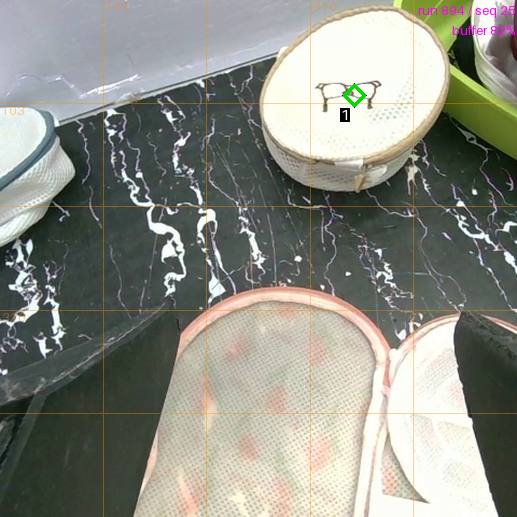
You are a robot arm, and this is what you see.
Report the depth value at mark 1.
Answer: About 390 millimetres
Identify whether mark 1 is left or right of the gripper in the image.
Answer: Right
